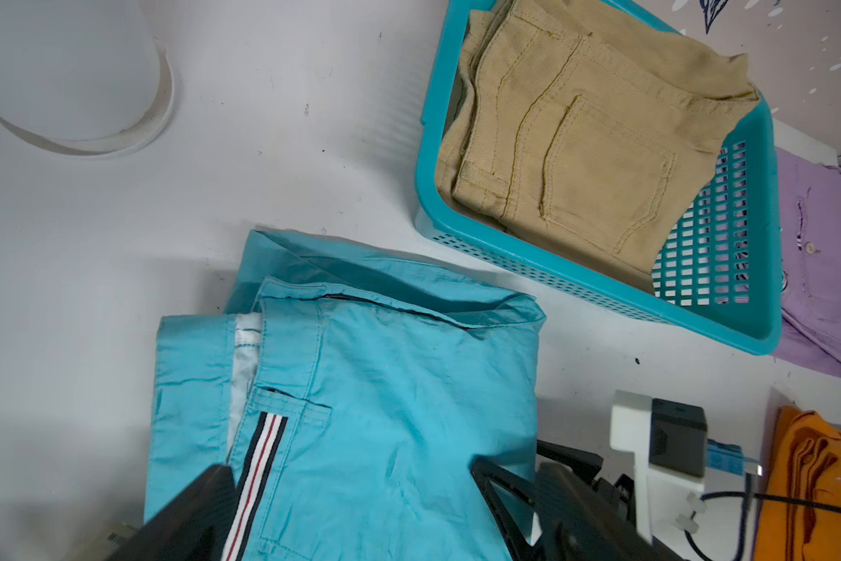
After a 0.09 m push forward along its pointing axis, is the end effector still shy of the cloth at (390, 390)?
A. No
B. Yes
B. Yes
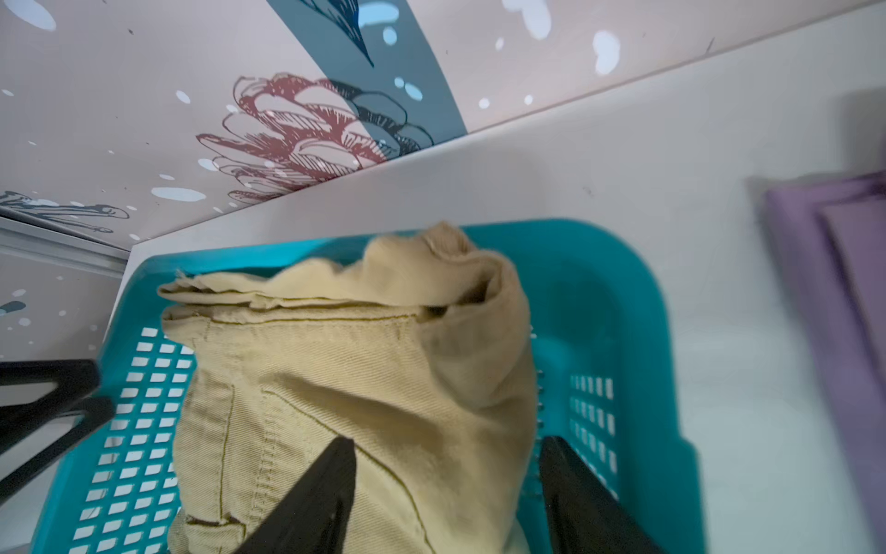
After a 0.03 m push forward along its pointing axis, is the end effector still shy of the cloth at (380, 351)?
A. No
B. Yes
B. Yes
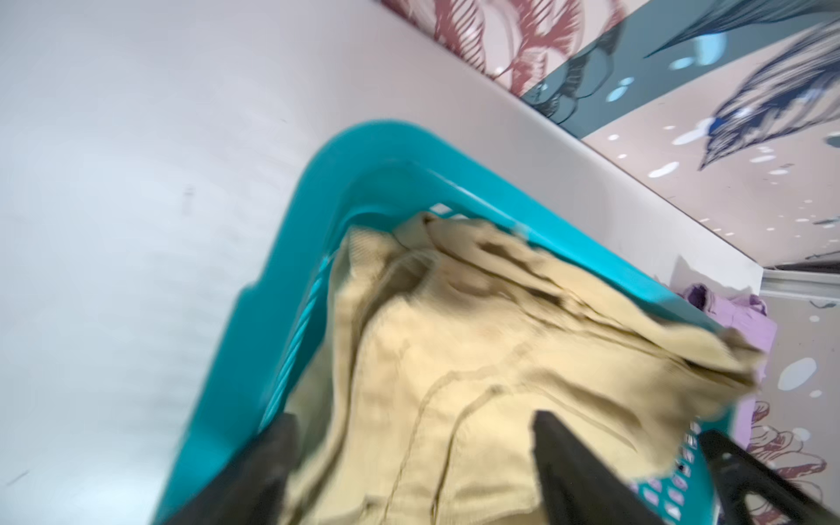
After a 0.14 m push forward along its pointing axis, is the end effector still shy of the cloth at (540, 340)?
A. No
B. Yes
A. No
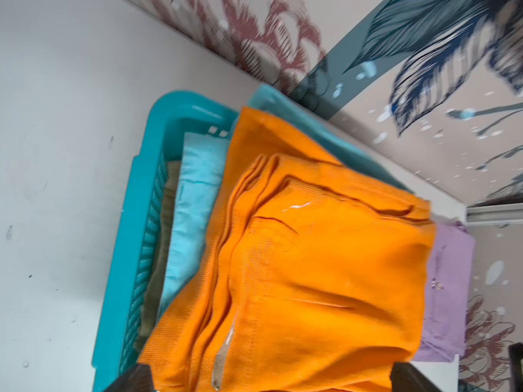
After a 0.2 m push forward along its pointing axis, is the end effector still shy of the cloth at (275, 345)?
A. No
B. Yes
A. No
